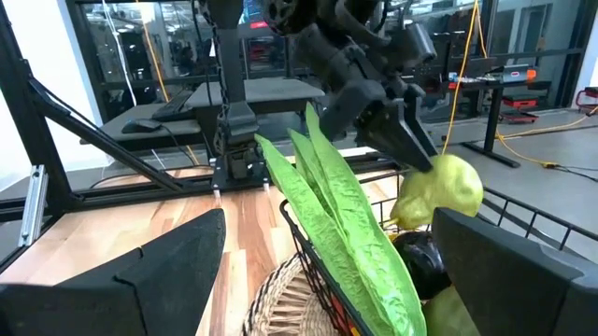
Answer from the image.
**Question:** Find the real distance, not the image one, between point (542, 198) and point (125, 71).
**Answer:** around 4.02 metres

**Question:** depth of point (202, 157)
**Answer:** around 0.98 metres

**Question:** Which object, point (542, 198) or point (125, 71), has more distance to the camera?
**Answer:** point (125, 71)

